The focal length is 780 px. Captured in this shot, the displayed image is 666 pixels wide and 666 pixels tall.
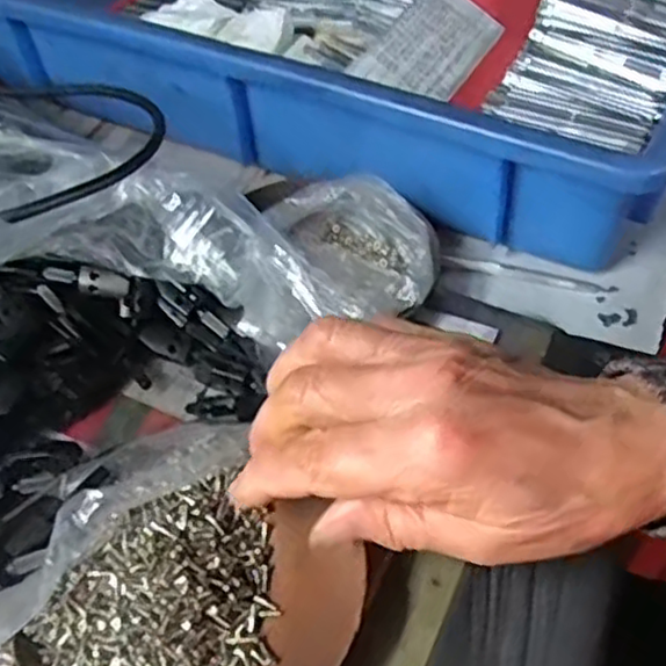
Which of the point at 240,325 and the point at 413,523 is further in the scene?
the point at 240,325

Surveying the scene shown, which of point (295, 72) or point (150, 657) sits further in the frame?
point (295, 72)

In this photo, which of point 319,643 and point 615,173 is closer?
point 319,643

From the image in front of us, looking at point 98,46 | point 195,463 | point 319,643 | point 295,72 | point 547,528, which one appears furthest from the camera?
point 98,46

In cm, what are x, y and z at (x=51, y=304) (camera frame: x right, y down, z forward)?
(-12.1, -1.2, 34.6)

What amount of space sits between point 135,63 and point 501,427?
1.038 ft

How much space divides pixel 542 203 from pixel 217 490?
19.4 cm

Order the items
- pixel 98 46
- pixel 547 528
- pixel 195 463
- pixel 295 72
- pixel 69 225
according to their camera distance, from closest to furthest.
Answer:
pixel 547 528 → pixel 195 463 → pixel 69 225 → pixel 295 72 → pixel 98 46

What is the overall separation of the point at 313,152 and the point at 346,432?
0.213 metres

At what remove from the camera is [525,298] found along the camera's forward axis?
372 millimetres

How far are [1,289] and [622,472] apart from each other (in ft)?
0.885

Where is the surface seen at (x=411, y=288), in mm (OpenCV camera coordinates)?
(34, -19, 335)

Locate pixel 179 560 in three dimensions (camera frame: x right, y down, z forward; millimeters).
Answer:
(-51, 77, 265)

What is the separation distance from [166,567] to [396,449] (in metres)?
0.093

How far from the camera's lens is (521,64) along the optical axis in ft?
1.523

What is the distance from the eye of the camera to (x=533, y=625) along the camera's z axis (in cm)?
25.7

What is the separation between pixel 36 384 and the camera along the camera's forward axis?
13.30 inches

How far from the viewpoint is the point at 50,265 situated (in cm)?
35.6

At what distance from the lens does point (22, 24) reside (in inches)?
17.67

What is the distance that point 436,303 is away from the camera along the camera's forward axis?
375 millimetres

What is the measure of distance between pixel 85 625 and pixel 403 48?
34.8cm

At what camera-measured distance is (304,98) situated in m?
0.380

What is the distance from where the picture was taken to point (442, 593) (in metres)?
0.275
